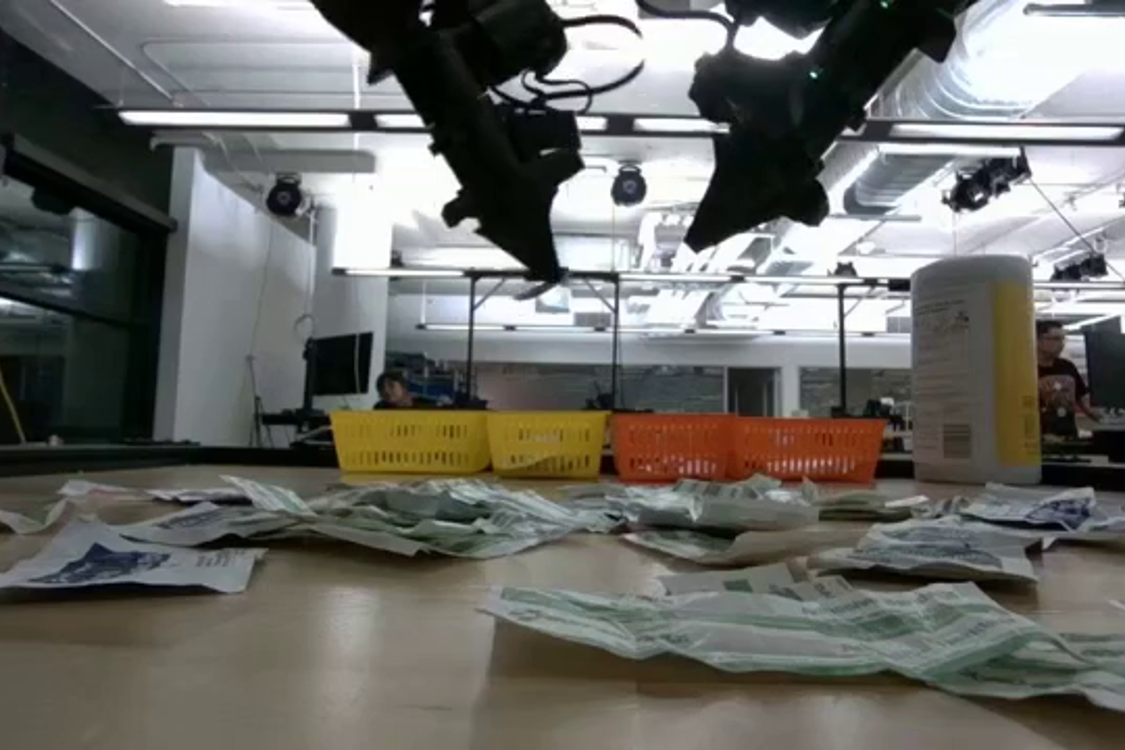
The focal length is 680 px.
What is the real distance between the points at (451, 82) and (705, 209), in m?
0.210
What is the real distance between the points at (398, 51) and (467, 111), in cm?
6.2
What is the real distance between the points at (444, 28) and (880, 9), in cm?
31.8
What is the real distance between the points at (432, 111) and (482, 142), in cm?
4.3
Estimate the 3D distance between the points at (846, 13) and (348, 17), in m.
0.355
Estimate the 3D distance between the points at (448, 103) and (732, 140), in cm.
21.1
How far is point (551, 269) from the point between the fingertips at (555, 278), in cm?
1.2
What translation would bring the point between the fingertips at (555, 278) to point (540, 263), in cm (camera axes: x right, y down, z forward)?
-1.1, -1.0, -1.8
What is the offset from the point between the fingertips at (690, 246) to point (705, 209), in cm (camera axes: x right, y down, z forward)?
0.8, -2.4, -1.4
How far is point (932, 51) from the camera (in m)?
0.458
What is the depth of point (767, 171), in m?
0.440
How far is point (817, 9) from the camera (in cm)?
45.9
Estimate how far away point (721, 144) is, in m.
0.461
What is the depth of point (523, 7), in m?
0.528
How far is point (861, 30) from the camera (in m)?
0.436
